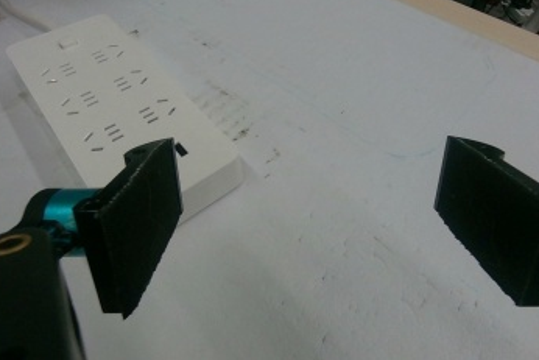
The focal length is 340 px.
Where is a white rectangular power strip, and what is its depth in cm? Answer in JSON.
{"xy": [116, 105], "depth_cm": 23.6}
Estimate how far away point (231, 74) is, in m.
0.30
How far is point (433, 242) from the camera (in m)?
0.21
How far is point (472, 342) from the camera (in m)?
0.18
